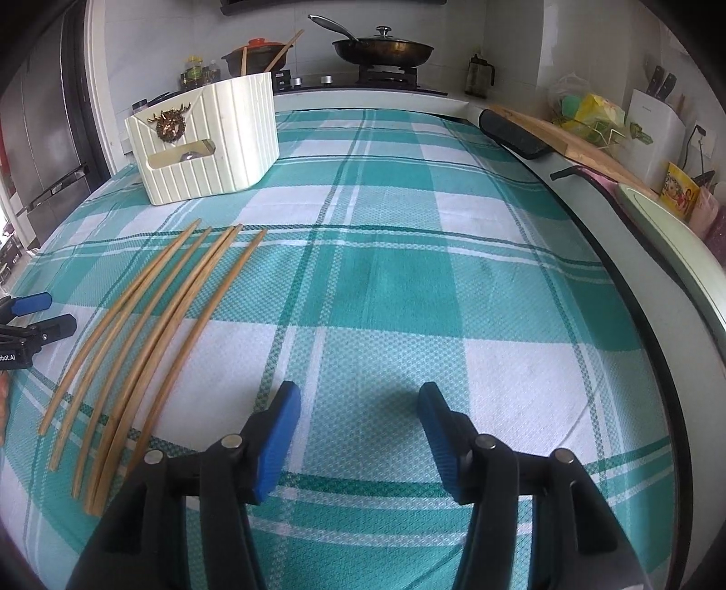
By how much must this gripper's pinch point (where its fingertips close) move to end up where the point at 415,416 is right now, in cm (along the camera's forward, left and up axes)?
(-1.2, -2.5, -0.9)

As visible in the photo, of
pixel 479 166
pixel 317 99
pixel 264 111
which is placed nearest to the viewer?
pixel 264 111

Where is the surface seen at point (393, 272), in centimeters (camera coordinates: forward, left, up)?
(17.5, -2.3, 2.7)

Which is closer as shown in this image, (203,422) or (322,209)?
(203,422)

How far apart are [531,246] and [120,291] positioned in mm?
347

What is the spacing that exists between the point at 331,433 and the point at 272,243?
142 millimetres

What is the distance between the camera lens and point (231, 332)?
0.145 m

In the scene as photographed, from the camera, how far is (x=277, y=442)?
82 millimetres

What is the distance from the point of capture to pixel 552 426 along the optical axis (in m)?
0.107

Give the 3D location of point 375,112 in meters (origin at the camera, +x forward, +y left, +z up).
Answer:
(0.511, -0.041, 0.455)

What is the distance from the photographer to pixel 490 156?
355 mm

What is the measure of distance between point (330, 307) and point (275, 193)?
165 millimetres

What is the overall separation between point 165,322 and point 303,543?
14.6 centimetres

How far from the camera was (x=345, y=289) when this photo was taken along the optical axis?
166mm

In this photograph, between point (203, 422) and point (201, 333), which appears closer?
point (203, 422)

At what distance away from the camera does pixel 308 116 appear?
0.500 meters

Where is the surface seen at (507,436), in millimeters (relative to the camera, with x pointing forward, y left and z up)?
(108, -70, -57)

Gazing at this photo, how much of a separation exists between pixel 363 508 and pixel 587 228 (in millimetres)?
316

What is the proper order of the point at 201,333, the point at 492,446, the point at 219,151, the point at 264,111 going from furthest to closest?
the point at 264,111 > the point at 219,151 > the point at 201,333 > the point at 492,446

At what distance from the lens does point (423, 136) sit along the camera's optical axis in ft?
1.309

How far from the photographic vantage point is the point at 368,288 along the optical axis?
16.6cm

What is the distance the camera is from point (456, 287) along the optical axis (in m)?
0.167

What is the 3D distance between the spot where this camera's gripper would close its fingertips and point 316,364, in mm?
25

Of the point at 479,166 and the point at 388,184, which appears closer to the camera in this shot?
the point at 388,184

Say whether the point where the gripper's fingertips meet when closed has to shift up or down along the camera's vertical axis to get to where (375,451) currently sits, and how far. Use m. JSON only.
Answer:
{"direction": "down", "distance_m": 0.022}

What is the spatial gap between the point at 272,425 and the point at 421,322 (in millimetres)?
97

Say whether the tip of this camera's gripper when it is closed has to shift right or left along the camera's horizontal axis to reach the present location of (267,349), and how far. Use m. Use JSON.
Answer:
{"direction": "left", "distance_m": 0.048}
